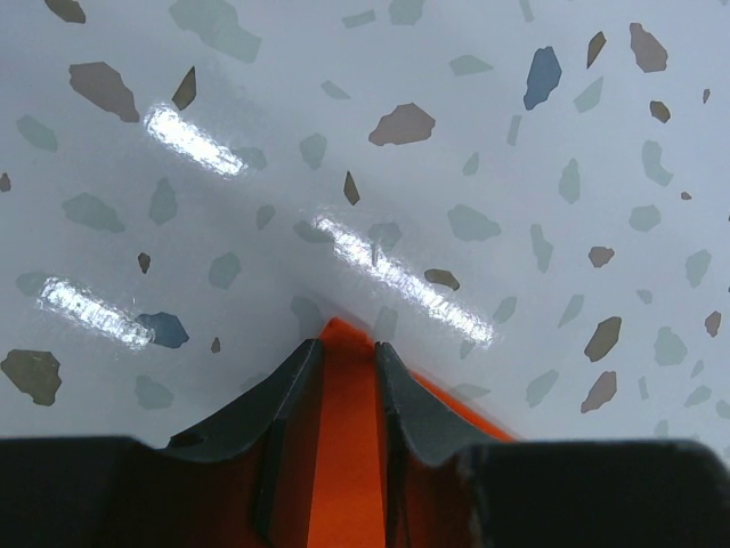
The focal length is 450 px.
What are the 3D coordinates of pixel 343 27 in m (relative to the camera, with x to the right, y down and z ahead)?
(-0.009, -0.078, 0.138)

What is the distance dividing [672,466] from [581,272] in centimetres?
15.1

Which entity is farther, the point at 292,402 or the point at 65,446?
the point at 292,402

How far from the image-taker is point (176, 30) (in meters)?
0.128

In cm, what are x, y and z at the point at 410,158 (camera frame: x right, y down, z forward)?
(1.3, -4.0, 14.9)

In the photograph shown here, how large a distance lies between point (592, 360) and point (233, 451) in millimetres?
158

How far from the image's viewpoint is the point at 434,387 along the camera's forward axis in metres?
0.166

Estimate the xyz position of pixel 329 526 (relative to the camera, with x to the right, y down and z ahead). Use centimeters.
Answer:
(-1.6, 9.3, 16.4)

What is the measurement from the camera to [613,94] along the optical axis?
16.1 cm

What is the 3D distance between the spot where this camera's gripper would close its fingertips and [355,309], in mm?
15

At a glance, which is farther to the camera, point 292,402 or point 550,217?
point 550,217

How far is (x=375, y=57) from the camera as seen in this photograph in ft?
0.464

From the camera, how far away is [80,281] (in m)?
0.135

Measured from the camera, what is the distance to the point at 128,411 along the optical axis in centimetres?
14.4

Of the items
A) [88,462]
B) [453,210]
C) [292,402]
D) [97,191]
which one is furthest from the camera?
[453,210]

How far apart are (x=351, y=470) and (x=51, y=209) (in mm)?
130

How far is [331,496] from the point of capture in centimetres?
16.2

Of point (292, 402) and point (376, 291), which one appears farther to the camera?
point (376, 291)

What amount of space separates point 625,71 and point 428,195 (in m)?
0.087

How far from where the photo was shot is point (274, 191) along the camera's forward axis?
142 mm

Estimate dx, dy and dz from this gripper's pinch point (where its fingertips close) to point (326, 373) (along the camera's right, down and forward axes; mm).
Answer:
(-8, 9, 6)

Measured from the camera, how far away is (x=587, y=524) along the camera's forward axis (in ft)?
0.099

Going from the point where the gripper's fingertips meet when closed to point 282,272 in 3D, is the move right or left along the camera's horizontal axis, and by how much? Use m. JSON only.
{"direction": "left", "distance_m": 0.022}

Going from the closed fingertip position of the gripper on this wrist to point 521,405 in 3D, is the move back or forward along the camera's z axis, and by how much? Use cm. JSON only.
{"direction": "forward", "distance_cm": 2.7}

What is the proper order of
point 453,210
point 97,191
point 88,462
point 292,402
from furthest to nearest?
point 453,210
point 97,191
point 292,402
point 88,462

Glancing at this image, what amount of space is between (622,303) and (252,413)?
0.154 metres

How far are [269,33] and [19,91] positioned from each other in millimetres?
72
